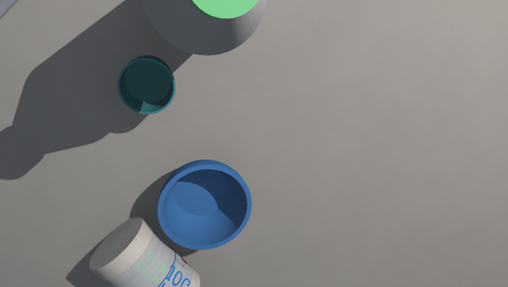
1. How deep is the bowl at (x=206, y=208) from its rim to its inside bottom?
about 1.5 in
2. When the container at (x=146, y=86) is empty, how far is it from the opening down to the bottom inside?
about 1.5 in
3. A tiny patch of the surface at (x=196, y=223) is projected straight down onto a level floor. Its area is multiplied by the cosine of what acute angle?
about 61°
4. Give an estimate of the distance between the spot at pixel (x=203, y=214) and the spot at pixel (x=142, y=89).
about 5.5 in
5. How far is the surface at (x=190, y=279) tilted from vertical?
about 23°
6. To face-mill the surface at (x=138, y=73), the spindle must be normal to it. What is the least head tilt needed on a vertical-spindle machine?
about 0°
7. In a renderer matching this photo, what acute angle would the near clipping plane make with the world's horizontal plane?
about 22°
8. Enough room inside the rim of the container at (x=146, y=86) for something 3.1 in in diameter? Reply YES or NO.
NO
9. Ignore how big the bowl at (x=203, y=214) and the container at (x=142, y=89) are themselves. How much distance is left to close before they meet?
about 2.2 in
